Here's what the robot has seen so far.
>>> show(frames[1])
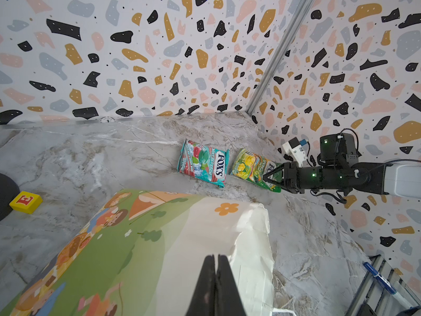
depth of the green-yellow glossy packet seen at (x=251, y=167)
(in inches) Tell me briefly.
Approximately 22.0 in.
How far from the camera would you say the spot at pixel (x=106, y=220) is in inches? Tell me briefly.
Somewhere near 9.9 in.
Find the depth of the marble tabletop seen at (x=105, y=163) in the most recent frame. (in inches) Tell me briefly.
Roughly 17.7 in from the viewpoint.
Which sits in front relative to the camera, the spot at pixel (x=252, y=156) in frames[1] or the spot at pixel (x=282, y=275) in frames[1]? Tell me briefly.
The spot at pixel (x=282, y=275) in frames[1], I think.
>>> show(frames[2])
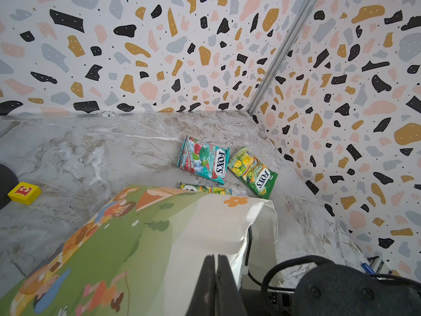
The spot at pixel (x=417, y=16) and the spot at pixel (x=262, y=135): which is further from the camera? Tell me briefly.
The spot at pixel (x=262, y=135).
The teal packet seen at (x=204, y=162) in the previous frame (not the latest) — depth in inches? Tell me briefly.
Estimated at 20.2 in.
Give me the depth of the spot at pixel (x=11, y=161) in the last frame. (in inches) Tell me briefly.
Estimated at 14.6 in.
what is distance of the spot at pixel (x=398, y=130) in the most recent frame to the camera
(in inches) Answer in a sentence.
It's about 19.5 in away.
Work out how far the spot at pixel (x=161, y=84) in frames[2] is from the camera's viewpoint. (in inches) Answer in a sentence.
I'd say 23.2 in.
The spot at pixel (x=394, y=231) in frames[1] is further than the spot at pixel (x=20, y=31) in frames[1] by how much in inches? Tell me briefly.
Around 6.3 in deeper.
